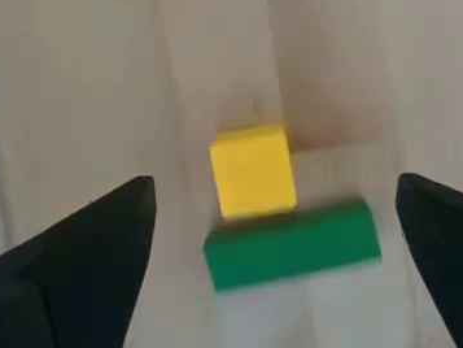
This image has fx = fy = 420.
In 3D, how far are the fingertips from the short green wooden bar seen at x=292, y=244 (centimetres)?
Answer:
From the end effector fingertips to the short green wooden bar seen at x=292, y=244 it is 6.7 centimeters.
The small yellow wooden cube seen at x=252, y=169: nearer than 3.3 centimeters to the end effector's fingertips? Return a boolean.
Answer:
false
